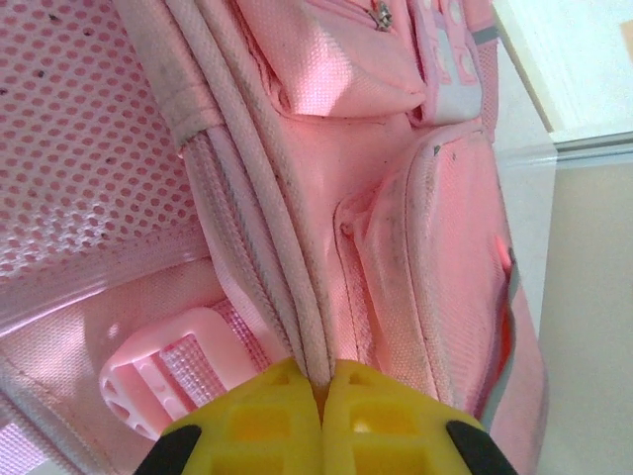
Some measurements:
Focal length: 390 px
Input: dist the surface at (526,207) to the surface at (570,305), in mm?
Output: ~214 millimeters.
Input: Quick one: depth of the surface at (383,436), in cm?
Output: ~6.0 centimeters.
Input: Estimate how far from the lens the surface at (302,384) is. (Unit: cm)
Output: ~7.9 centimeters.
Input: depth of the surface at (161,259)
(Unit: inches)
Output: ~4.3 inches.
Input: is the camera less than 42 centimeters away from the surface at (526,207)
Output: Nope.
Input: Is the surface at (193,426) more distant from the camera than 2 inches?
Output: Yep.
